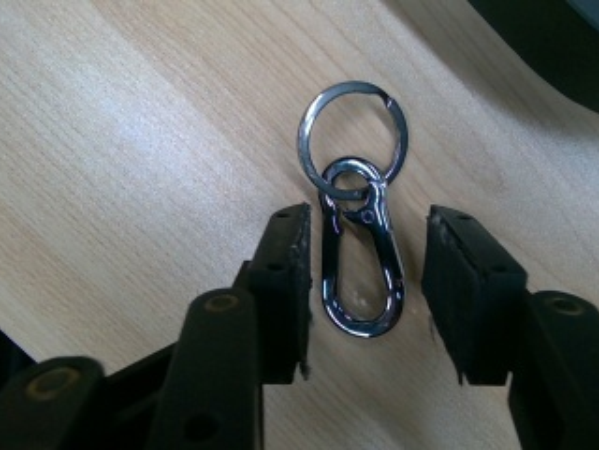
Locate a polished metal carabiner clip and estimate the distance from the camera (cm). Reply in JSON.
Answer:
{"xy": [364, 272], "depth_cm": 11.6}

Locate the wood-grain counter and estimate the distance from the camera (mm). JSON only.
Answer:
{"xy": [81, 141], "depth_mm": 123}

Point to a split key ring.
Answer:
(350, 132)

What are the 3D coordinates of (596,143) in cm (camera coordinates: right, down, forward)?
(7.9, -2.2, 10.1)

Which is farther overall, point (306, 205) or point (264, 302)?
point (306, 205)

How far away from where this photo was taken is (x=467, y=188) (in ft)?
0.36

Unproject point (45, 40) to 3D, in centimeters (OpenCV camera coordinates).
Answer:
(-7.1, -5.2, 12.0)

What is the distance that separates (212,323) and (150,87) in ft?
0.26

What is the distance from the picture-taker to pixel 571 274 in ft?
0.35

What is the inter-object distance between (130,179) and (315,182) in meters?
0.06

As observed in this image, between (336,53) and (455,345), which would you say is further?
(336,53)

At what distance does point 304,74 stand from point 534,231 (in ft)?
0.25

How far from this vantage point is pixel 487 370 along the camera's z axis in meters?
0.07

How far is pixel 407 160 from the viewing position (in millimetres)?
110

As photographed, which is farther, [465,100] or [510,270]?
[465,100]

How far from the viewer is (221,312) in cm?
6.9

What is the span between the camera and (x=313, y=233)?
11.7cm

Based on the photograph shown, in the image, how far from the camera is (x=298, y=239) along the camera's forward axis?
84 millimetres

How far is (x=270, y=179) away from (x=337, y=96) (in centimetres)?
2.9

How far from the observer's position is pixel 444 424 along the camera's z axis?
11.9cm
